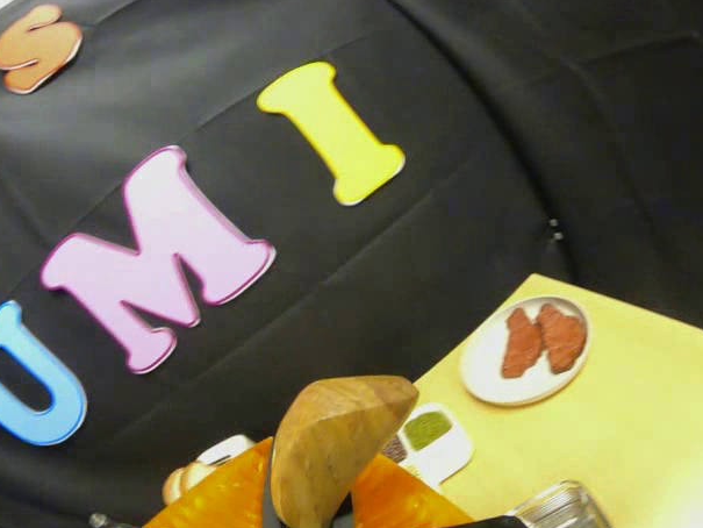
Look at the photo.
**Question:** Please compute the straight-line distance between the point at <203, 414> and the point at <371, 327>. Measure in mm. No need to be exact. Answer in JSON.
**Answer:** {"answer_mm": 379}

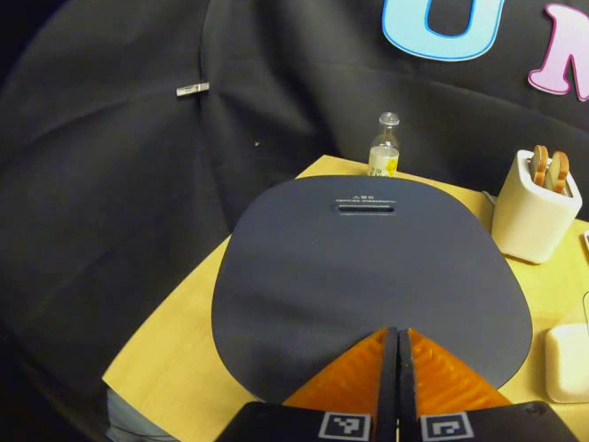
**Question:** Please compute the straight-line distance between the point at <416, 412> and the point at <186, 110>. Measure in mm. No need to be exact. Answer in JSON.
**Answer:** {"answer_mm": 879}

